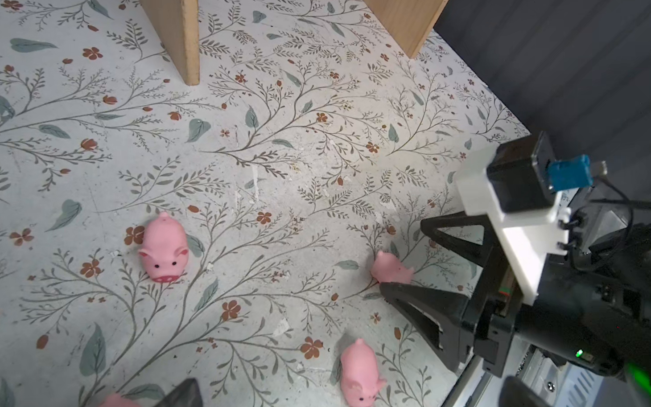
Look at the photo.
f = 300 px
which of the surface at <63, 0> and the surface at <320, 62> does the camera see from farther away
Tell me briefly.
The farther one is the surface at <320, 62>.
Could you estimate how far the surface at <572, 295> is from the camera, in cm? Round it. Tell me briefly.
Around 18 centimeters.
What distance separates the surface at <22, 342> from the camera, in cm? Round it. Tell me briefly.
20 centimeters or so.
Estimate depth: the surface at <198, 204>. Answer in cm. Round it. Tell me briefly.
Maybe 29 centimeters.
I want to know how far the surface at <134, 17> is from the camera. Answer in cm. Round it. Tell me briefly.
Roughly 38 centimeters.
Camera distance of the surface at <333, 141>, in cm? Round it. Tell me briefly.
Depth: 38 centimeters.
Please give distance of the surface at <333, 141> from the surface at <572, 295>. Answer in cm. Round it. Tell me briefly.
28 centimeters or so.
